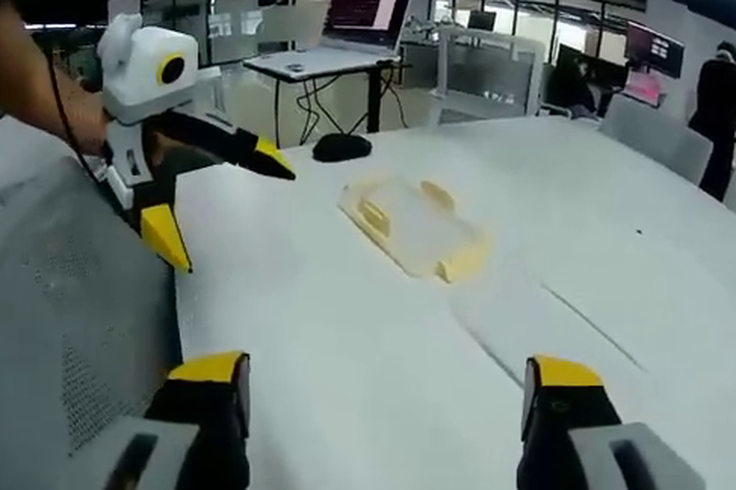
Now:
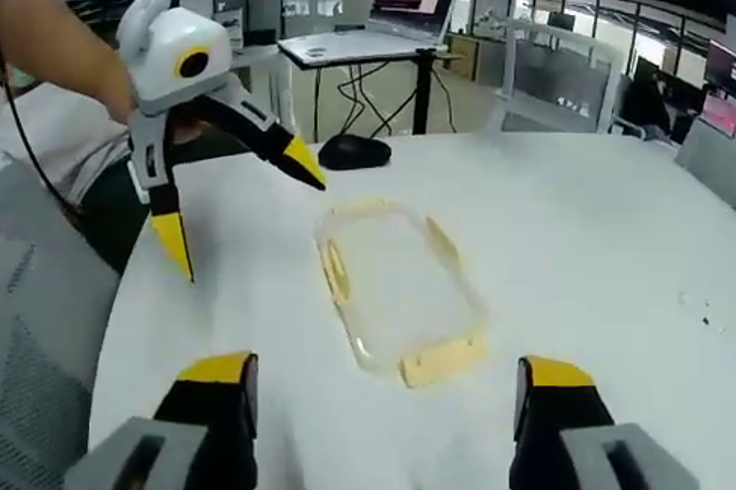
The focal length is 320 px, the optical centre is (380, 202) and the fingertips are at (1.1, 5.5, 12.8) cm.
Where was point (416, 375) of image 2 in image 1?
[451, 272]
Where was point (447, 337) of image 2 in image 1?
[463, 248]
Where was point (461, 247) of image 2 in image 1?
[450, 199]
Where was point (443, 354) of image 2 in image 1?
[465, 256]
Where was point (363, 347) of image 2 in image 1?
[405, 265]
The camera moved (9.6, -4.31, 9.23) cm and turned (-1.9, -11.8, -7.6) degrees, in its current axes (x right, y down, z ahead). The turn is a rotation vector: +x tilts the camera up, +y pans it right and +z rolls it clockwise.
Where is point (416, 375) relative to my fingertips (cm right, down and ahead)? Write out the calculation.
Match in image 1: (451, 272)
Lens distortion: noticeable, but triangulation still works here
Without the rotation = (451, 272) rotated by (1.9, 11.8, 7.6) degrees = (513, 279)
Disparity in x = 513 - 416 = 97 px
Pixels from centre = 513 - 380 = 133 px
Depth = (focal length × move right - pixels from centre × move ahead) / disparity = (320 × 9.6 - 133 × 9.23) / 97 = (3072 - 1227.59) / 97 = 1844.41 / 97 = 19.0 cm
Right of the camera ≈ 2.4 cm
Down from the camera ≈ 11.5 cm
From the fingertips = (right, down, depth) - fingertips = (2.4, 11.5, 19.0) - (1.1, 5.5, 12.8) = (1.3, 6.0, 6.2) cm
Would closing now pinch that exact spot? no
